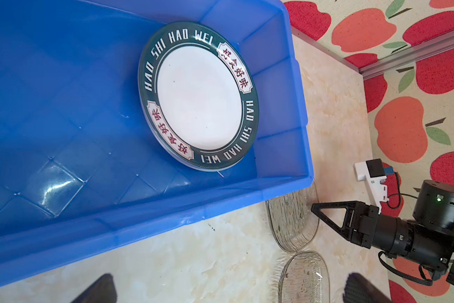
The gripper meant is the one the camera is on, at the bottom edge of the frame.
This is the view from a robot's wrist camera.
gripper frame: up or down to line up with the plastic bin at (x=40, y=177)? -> Down.
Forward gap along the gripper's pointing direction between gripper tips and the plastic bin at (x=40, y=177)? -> Roughly 4.8 inches.
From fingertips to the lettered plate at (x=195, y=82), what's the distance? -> Roughly 10.3 inches.
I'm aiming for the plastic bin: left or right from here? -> Left.
